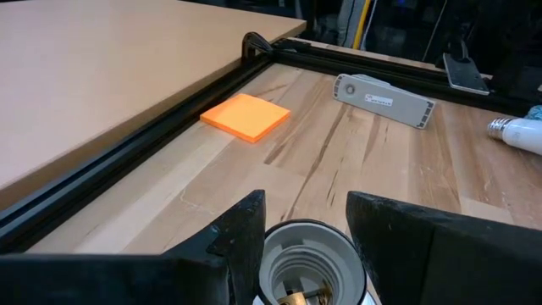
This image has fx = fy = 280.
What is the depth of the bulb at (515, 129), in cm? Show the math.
Real size ≈ 3.2 cm
Edges: (513, 147), (518, 118)
Size in pixels = √((518 − 513)² + (147 − 118)²) = 29 px
Distance from the camera = focal length × real size / size in pixels = 280 × 3.2 / 29 = 30.9 cm
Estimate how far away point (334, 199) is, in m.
0.23
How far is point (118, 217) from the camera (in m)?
0.20
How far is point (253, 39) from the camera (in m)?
0.47
